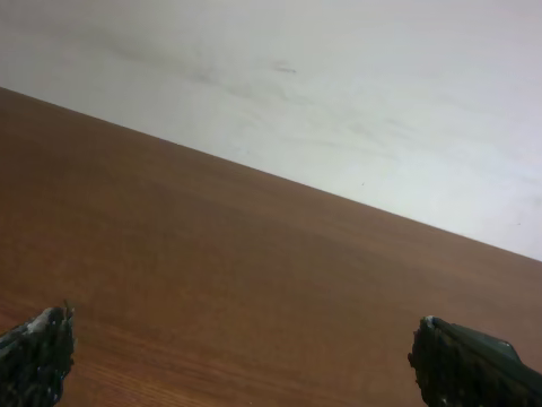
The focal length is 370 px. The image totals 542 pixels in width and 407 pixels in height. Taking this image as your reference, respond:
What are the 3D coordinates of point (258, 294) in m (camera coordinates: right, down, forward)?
(-0.014, 0.092, 0.371)

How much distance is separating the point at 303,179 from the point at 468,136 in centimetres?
26.0

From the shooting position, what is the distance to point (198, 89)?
1.906 feet

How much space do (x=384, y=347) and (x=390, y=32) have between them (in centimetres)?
41.6

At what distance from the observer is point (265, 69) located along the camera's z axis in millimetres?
559

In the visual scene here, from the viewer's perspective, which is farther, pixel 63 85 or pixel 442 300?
pixel 63 85

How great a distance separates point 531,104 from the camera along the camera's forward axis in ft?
1.79

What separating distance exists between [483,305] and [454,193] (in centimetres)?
20.3

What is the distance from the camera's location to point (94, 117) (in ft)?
2.03

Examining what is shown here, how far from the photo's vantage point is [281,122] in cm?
59.2

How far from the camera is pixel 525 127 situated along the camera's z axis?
560 millimetres

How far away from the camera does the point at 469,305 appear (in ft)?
1.53

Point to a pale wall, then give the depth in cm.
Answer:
[341, 89], 56.2 cm

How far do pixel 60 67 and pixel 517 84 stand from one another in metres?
0.70

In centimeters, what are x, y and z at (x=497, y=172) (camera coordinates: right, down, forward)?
(35.5, -4.9, 59.4)

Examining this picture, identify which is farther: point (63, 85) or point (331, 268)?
point (63, 85)

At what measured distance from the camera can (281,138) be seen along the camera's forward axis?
0.60 m

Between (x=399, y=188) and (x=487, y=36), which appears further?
(x=399, y=188)
